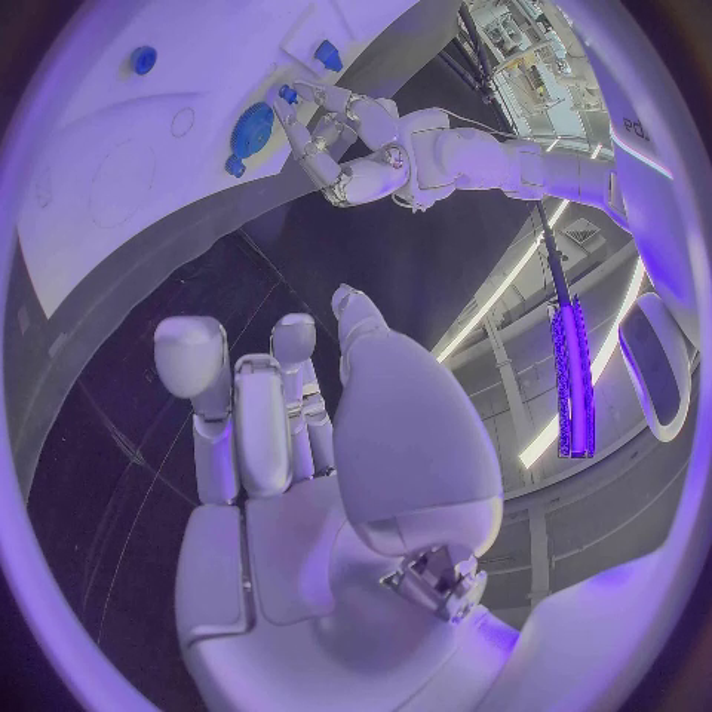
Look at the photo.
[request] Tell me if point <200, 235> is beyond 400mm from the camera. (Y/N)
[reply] N
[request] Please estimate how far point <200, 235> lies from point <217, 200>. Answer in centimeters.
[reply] about 5.0cm
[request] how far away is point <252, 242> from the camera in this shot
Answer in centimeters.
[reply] about 76.3cm
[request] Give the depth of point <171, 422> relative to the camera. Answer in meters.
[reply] about 0.545m
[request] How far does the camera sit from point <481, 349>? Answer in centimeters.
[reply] about 259.4cm
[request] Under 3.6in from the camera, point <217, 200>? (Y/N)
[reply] N
